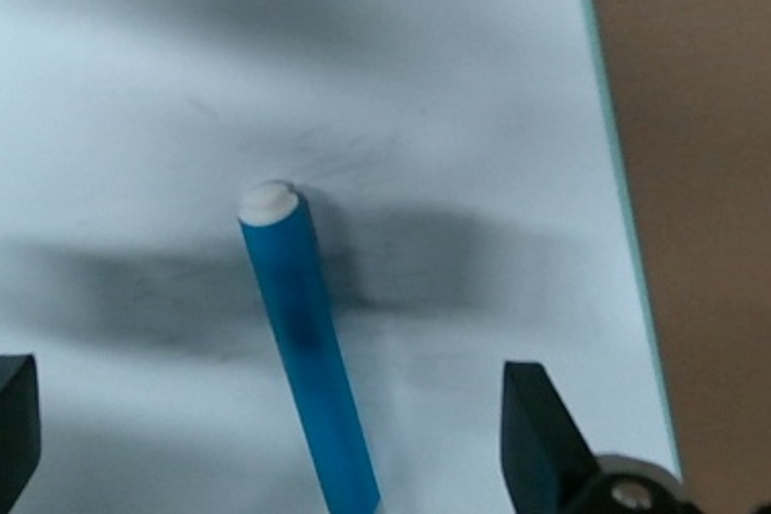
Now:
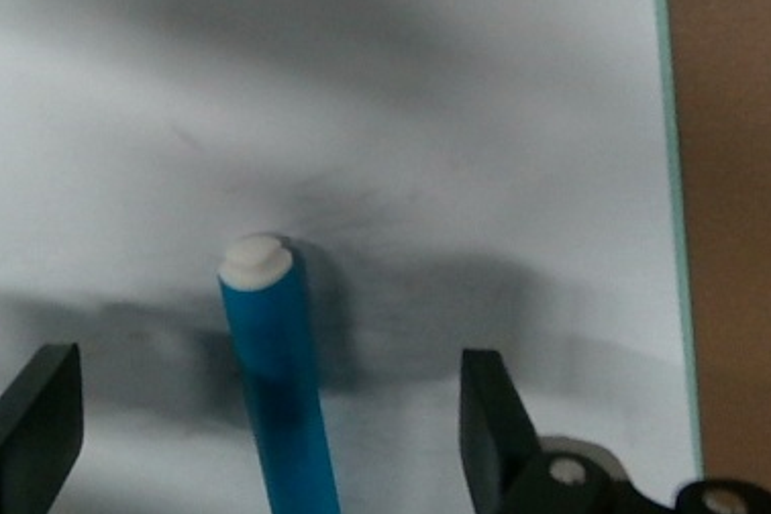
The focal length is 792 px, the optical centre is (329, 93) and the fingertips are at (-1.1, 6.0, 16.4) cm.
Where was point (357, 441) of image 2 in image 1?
[366, 351]
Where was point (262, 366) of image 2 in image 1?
[281, 289]
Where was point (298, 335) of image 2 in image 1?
[309, 267]
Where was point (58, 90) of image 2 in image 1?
[86, 71]
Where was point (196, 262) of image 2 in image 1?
[220, 209]
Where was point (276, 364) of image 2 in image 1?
[293, 294]
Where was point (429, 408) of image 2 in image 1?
[424, 322]
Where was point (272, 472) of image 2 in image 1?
[301, 394]
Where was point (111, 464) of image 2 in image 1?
[152, 400]
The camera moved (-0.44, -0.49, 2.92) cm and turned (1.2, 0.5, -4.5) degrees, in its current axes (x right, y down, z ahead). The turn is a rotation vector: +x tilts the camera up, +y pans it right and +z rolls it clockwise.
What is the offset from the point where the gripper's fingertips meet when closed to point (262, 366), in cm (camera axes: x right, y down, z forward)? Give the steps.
Same point in image 1: (281, 289)
Lens distortion: small
With the camera's turn undone = (281, 289) rotated by (-1.2, -0.5, 4.5) degrees = (258, 302)
Parallax in y = 302 - 366 = -64 px
Pixels from centre = 302 - 93 = 209 px
Depth = (focal length * move down - pixels from centre * move ahead) / parallax = (792 * (-0.49) - 209 * 2.92) / (-64) = (-388.08 - 610.28) / (-64) = -998.36 / (-64) = 15.6 cm
Right of the camera = (x - centre x) * depth / focal length = (262 - 329) * 15.6 / 792 = -1.3 cm
Down from the camera = (y - centre y) * depth / focal length = (366 - 93) * 15.6 / 792 = 5.4 cm
From the fingertips = (right, down, depth) - fingertips = (-1.3, 5.4, 15.6) - (-1.1, 6.0, 16.4) = (-0.2, -0.6, -0.8) cm
Between the fingers? yes
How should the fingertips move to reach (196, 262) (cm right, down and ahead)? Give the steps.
Same point in image 1: (220, 209)
Lens distortion: small
With the camera's turn undone = (220, 209) rotated by (-1.2, -0.5, 4.5) degrees = (203, 217)
Parallax in y = 217 - 262 = -45 px
Pixels from centre = 217 - 93 = 124 px
Depth = (focal length * move down - pixels from centre * move ahead) / parallax = (792 * (-0.49) - 124 * 2.92) / (-45) = (-388.08 - 362.08) / (-45) = -750.16 / (-45) = 16.7 cm
Right of the camera = (x - centre x) * depth / focal length = (196 - 329) * 16.7 / 792 = -2.8 cm
Down from the camera = (y - centre y) * depth / focal length = (262 - 93) * 16.7 / 792 = 3.6 cm
From the fingertips = (right, down, depth) - fingertips = (-2.8, 3.6, 16.7) - (-1.1, 6.0, 16.4) = (-1.7, -2.4, 0.3) cm
Between the fingers? no
